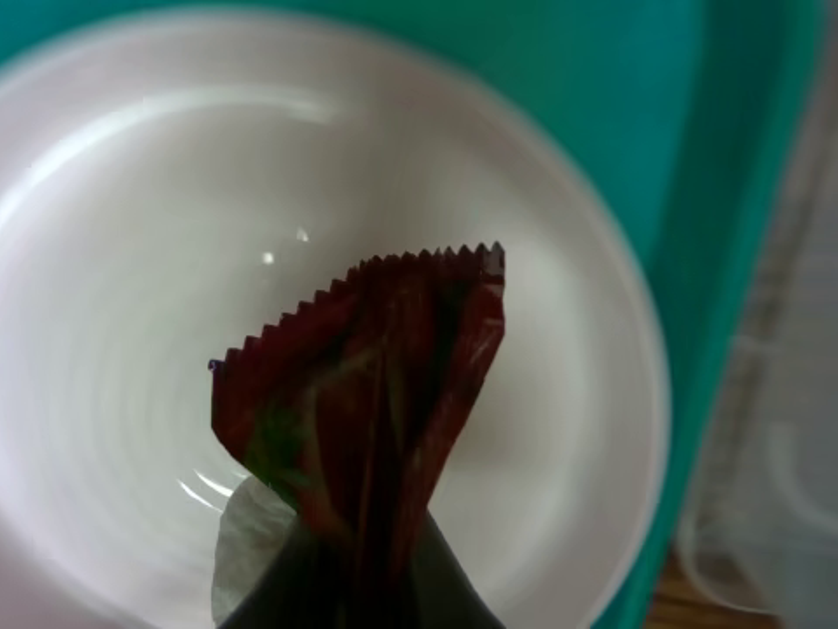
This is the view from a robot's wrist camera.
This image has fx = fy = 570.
Prompt: how much left or right till im lined up with the large plate near column 205, row 154
A rough figure will do. Reply in plain English.
Response: 33mm to the left or so.

Prompt: depth from camera for the large plate near column 205, row 154
A rough figure will do. Reply in plain English.
Response: Depth: 118mm.

Prompt: vertical offset, wrist-cam image, gripper line to the large plate near column 205, row 154
A rough figure will do. Reply in plain English.
Response: Nudge it 52mm up.

